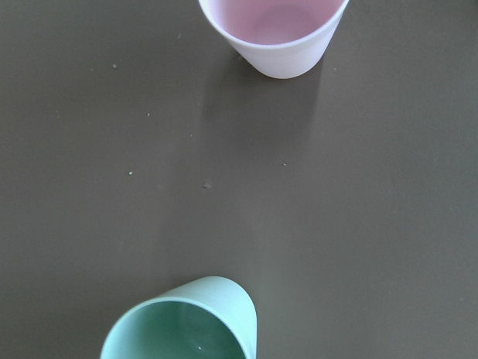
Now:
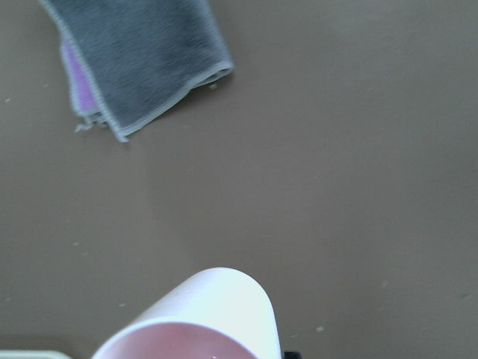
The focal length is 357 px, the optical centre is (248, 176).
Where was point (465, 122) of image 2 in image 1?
out of view
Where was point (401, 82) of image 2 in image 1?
out of view
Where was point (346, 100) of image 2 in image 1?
out of view
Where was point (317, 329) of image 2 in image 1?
[115, 67]
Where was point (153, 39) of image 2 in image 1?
out of view
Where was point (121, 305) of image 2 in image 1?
out of view
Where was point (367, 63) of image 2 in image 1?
out of view
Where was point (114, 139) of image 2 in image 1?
out of view
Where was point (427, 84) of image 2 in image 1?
out of view
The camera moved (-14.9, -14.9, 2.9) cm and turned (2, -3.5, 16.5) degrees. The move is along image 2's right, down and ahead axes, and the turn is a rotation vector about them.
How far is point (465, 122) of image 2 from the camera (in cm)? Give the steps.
Match in image 1: out of view, so can't triangulate
Estimated depth ≈ 22.6 cm
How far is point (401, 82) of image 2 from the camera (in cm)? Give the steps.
Match in image 1: out of view, so can't triangulate
Estimated depth ≈ 23.5 cm
